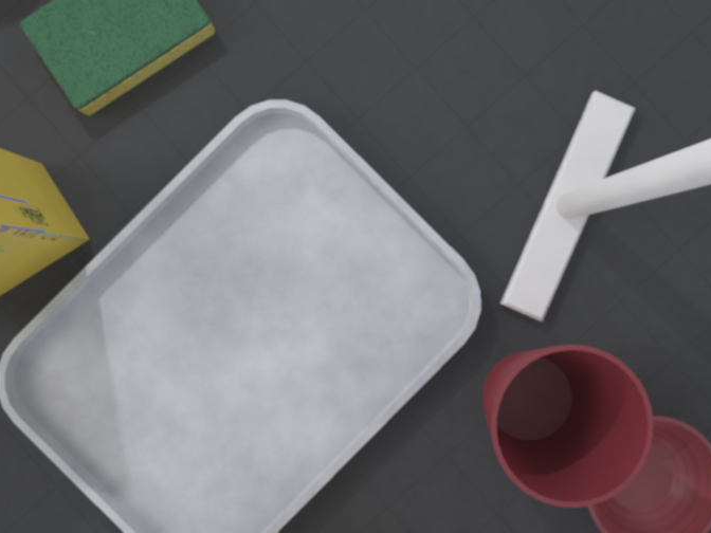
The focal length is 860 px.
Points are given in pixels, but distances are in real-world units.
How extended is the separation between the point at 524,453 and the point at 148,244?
289mm

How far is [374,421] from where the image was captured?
1.907 ft

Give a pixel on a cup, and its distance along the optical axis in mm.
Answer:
(568, 423), 586 mm

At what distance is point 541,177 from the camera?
1.964 feet

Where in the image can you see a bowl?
[668,486]

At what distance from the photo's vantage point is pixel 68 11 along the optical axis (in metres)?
0.57

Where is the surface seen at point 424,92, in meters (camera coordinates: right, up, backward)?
(0.048, 0.121, -0.598)

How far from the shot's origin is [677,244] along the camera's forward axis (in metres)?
0.60

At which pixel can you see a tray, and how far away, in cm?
(240, 333), 59.2 cm

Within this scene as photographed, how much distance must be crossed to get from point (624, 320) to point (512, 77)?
18.7 centimetres

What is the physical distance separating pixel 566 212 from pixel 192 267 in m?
0.26

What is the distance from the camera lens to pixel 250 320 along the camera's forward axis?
0.59 meters

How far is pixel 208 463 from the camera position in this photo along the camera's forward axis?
590 millimetres

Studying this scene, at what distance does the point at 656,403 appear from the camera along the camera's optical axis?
0.60 m

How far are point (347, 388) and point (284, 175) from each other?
15.4 centimetres

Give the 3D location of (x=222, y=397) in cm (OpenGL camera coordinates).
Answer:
(-9.2, -9.0, -59.1)

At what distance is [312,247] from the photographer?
23.34 inches
